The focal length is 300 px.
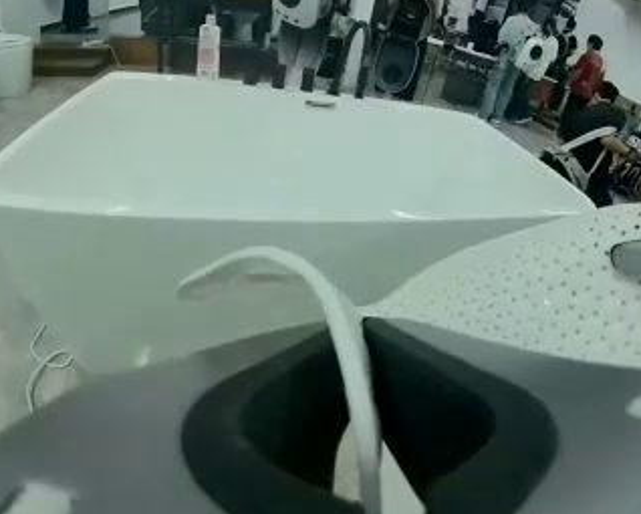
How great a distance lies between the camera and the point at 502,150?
3.150ft

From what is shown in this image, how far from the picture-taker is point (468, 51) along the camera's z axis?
123.62 inches

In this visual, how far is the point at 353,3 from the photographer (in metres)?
2.518

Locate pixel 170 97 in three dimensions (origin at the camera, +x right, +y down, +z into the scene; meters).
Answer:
(-0.487, -0.467, 0.822)

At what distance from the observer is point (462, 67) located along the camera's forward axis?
3.457 metres

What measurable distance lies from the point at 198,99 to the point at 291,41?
1.255m

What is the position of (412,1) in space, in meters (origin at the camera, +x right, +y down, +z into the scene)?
(0.669, -1.919, 1.687)

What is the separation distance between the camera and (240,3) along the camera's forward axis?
2.149 meters

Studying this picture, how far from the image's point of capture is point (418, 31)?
1.840 metres

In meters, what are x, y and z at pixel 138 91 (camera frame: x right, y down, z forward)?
(-0.586, -0.473, 0.788)

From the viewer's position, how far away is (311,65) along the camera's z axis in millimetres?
1823

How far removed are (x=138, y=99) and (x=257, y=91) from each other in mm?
381

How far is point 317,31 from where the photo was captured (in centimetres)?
160.8

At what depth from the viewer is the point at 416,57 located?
6.579 ft
